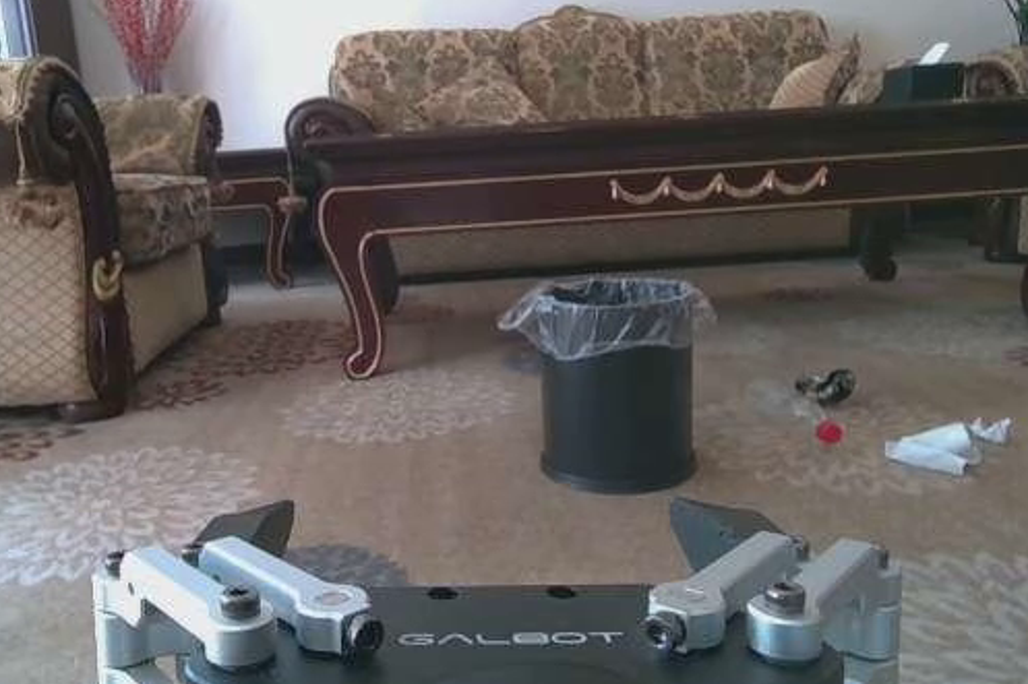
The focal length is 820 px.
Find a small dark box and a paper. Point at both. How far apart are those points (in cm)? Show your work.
Small dark box: at (915, 81), depth ≈ 181.8 cm
Paper: at (946, 451), depth ≈ 110.4 cm
Gap across the image ≈ 81.6 cm
Depth gap = 181.8 - 110.4 = 71.4 cm
Total distance = √(gap across the image² + depth gap²) = √(81.6² + 71.4²) = 108.4 cm
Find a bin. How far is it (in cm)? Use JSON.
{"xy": [611, 337], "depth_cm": 106.6}
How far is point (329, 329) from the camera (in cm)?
227.6
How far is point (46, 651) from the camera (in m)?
0.824
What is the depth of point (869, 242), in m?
2.449
